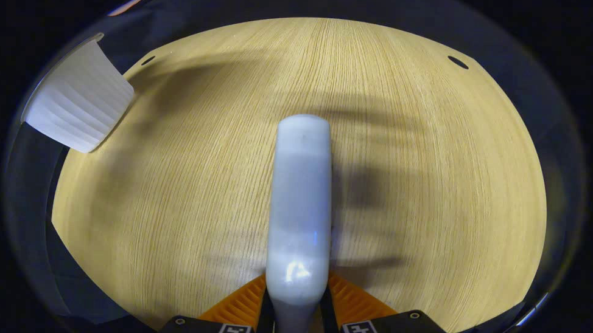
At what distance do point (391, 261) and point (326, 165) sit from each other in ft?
0.335

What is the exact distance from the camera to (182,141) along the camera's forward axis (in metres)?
0.179

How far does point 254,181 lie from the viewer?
156 millimetres

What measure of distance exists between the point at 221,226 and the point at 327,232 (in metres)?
0.087

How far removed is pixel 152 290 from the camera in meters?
0.116

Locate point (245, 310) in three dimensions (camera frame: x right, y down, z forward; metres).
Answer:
(-0.027, 0.085, 0.073)

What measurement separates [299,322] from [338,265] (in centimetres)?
5.7

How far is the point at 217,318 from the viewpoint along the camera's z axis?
2.44 inches

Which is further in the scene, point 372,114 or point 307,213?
point 372,114

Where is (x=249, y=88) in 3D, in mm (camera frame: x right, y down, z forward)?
(-52, -103, 203)

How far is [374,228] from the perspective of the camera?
13.5 cm

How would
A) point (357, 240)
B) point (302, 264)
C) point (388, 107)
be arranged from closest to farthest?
point (302, 264)
point (357, 240)
point (388, 107)

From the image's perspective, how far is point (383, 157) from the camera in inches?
6.26

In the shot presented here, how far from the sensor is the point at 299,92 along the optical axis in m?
0.195

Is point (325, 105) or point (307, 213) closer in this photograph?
point (307, 213)

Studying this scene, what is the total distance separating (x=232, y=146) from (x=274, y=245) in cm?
11.0

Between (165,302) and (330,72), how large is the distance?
13.21 inches

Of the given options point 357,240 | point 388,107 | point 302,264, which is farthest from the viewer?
point 388,107

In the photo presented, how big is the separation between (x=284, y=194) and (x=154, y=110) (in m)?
0.235

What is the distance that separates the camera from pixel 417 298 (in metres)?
0.107

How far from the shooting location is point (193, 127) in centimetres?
18.6

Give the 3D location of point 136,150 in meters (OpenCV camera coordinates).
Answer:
(-0.198, -0.032, 0.183)

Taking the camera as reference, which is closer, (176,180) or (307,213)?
(307,213)
